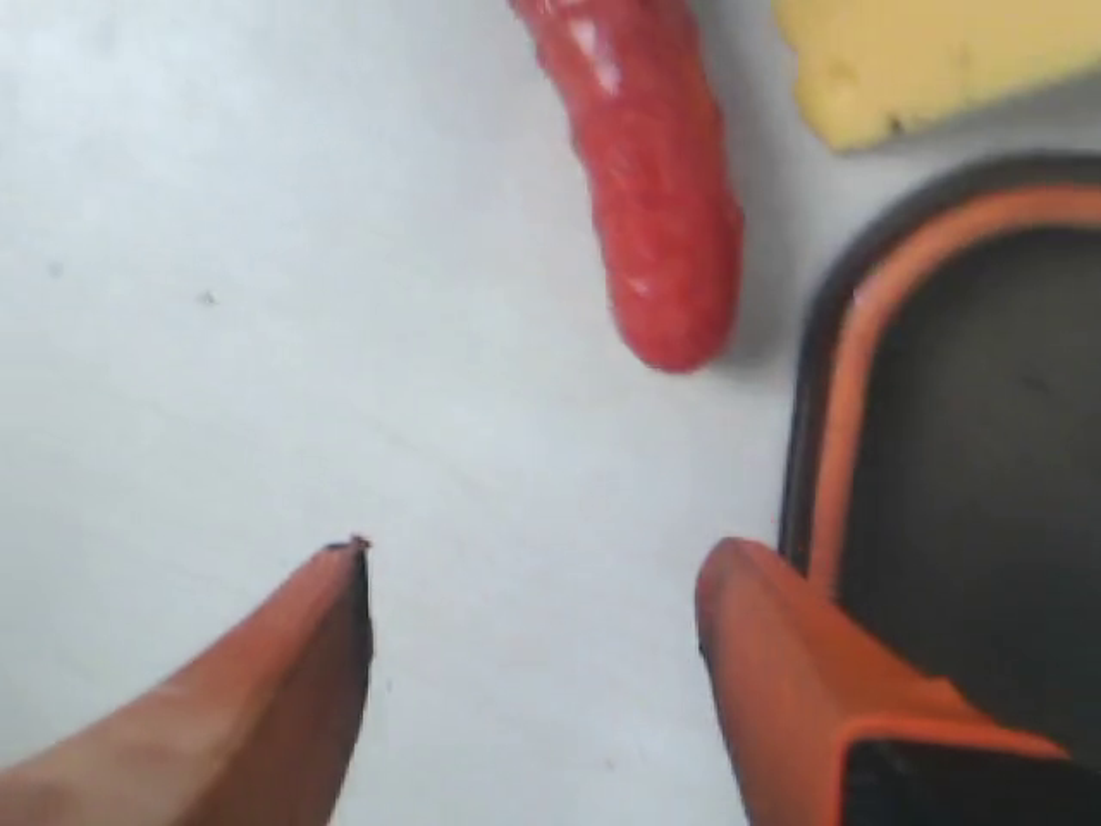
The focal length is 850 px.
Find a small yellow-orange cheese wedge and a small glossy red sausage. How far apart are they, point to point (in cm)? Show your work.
Small yellow-orange cheese wedge: pixel (912, 61), depth ≈ 15.0 cm
Small glossy red sausage: pixel (647, 191), depth ≈ 15.0 cm
Difference across the image ≈ 5.2 cm
Depth difference = 15.0 − 15.0 = 0.0 cm
Total distance = √(difference across the image² + depth difference²) = √(5.2² + 0.0²) = 5.2 cm
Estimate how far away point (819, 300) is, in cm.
17.7
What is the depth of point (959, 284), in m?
0.167
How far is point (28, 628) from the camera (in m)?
0.240
